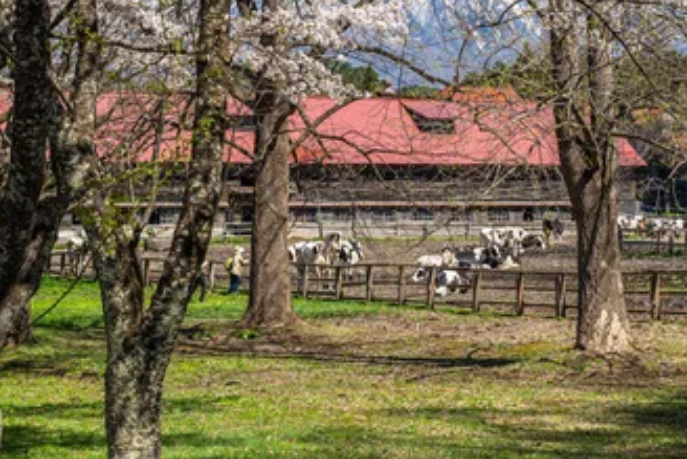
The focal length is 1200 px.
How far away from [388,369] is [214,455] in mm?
7088

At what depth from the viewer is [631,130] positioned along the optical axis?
54.5ft

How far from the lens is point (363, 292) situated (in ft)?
104

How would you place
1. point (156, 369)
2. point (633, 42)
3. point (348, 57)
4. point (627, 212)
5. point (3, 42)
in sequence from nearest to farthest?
point (3, 42) → point (156, 369) → point (633, 42) → point (348, 57) → point (627, 212)

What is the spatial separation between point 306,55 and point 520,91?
4.74 metres

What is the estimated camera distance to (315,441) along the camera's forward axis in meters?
12.0

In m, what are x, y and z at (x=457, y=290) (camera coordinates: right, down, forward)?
(2.82, 1.49, 29.83)

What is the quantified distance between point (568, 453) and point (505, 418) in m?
2.14

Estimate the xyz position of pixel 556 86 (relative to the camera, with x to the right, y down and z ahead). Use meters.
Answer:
(2.79, -1.87, 15.70)

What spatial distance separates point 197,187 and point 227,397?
7.60 m

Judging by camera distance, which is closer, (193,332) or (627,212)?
(193,332)

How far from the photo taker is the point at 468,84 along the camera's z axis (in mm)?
15036

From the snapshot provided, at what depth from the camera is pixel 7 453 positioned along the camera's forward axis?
10946 mm

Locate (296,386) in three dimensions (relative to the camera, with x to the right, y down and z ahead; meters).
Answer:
(-0.63, 2.10, 16.26)

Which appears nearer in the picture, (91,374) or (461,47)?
(461,47)

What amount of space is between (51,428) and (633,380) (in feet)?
25.4

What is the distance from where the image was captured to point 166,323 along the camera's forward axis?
321 inches

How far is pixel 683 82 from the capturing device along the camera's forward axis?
48.5ft

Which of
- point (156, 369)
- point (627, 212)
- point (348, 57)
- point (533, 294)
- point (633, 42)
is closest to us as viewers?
point (156, 369)

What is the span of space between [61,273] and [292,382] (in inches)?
811

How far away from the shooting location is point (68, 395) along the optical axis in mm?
15503

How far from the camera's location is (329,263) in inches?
1417
